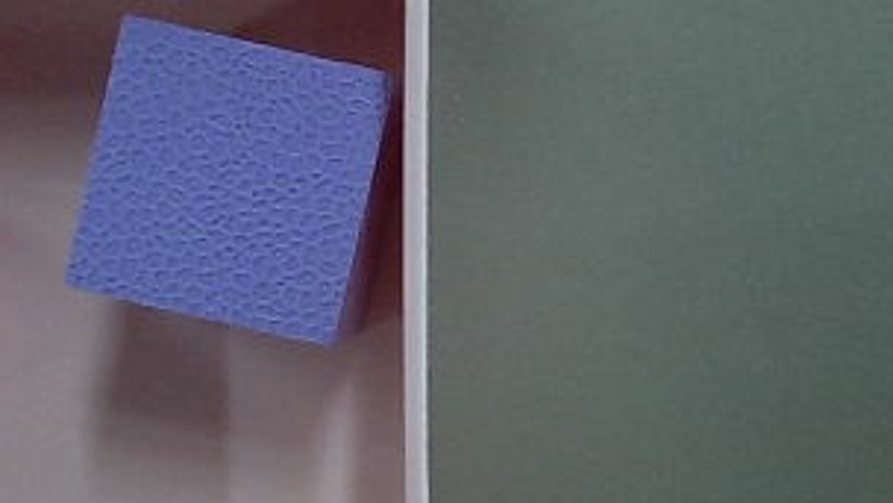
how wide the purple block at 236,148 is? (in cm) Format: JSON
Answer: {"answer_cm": 6.1}
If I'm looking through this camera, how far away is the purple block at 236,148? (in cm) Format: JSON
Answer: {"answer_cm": 29.6}
